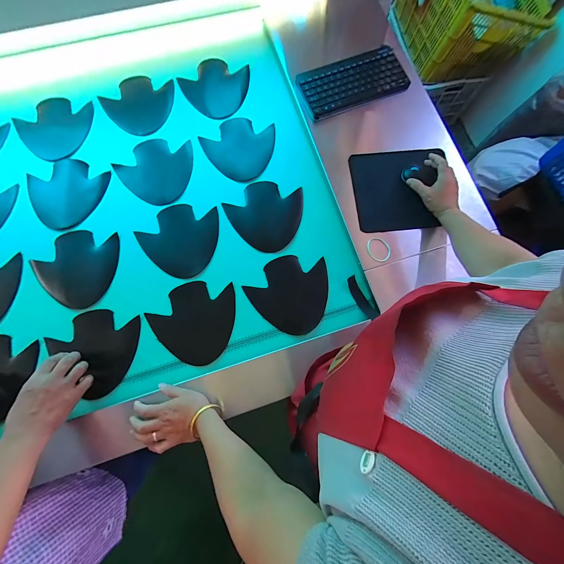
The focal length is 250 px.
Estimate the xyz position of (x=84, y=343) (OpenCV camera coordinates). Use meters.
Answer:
(-0.434, 0.135, 0.550)

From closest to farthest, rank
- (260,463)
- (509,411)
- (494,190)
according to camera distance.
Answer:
(509,411) → (260,463) → (494,190)

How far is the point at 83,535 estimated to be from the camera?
54.9 cm

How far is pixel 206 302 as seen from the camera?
1.901 feet

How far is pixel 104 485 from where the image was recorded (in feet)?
2.155

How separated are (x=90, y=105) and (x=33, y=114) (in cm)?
15.1

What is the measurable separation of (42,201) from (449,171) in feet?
3.230

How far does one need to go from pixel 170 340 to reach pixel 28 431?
25.7 cm

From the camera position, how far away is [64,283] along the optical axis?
58.3 cm

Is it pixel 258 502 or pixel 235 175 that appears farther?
pixel 235 175

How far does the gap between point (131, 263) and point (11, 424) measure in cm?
34.7

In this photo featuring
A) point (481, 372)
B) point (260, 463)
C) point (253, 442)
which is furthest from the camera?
point (253, 442)

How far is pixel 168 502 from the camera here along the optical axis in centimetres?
127.2

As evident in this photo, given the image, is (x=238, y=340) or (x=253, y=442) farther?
(x=238, y=340)

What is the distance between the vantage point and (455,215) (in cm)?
55.6

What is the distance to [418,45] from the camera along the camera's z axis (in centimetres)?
139.8

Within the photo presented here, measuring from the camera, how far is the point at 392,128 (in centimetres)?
74.3

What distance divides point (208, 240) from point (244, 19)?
0.742 metres

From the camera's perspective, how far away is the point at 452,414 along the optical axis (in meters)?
0.164

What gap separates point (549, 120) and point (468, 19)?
25.79 inches

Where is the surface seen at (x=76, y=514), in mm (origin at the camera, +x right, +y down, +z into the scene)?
(-461, 523, 562)

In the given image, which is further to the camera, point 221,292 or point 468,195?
point 468,195

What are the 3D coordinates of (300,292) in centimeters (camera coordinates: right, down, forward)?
(4.5, 2.6, 59.5)
